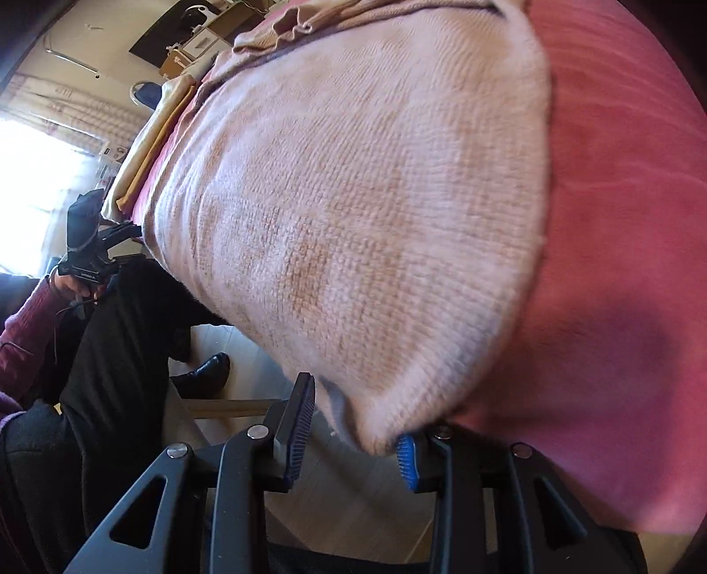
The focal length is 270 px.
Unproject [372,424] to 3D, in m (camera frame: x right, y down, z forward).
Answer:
(0.009, 0.044, 0.093)

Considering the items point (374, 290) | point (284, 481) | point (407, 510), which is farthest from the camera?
point (407, 510)

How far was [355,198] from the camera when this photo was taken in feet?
0.30

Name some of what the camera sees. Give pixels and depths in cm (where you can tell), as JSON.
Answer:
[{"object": "bright window", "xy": [39, 176]}, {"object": "black shoe", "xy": [207, 371], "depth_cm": 97.9}, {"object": "pale floor", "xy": [353, 507], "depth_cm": 67.7}, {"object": "yellow cloth", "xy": [146, 145]}]

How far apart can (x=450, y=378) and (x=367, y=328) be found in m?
0.03

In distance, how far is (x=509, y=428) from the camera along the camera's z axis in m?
0.08

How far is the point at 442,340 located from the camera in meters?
0.07

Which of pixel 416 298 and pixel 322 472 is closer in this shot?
pixel 416 298

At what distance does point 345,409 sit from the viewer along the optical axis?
4.21 inches

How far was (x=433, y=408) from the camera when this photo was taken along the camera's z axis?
0.253 ft

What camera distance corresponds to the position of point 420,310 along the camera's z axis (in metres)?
0.08

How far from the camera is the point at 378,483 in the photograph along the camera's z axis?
25.99 inches

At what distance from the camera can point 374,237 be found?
87mm

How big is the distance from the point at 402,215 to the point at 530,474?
0.09 meters

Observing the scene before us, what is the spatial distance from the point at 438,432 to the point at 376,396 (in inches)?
1.04

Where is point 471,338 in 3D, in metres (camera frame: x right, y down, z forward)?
(0.034, 0.009, 0.068)

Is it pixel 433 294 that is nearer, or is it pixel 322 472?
pixel 433 294
